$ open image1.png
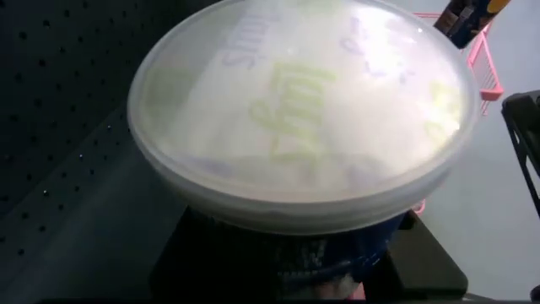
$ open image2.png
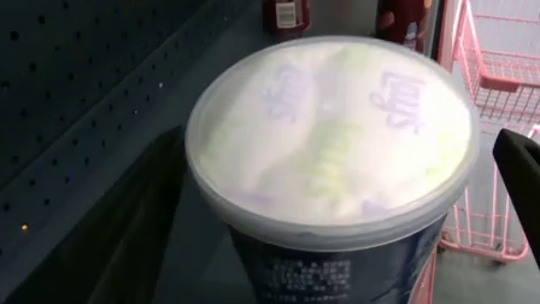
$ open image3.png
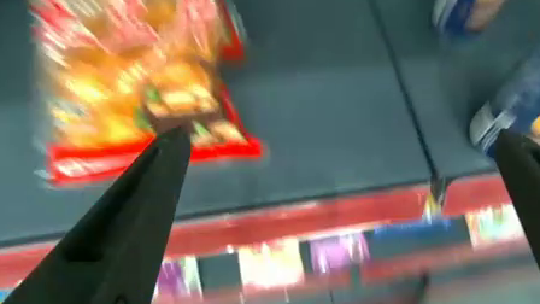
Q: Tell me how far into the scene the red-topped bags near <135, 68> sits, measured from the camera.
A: 31.0 cm
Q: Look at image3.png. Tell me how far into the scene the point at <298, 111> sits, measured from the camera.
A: 38.2 cm
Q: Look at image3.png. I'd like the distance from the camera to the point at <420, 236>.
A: 72.4 cm
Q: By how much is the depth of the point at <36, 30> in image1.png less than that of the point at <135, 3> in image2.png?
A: 16.5 cm
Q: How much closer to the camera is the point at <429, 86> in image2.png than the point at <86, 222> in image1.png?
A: 19.8 cm
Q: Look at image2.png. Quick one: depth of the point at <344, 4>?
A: 61.1 cm
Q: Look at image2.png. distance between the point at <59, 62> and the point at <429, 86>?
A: 32.6 cm
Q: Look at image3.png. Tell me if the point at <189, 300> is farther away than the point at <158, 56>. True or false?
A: true
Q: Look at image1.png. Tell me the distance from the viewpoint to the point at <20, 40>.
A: 24.0 cm
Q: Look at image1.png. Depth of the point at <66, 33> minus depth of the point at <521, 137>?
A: -32.8 cm
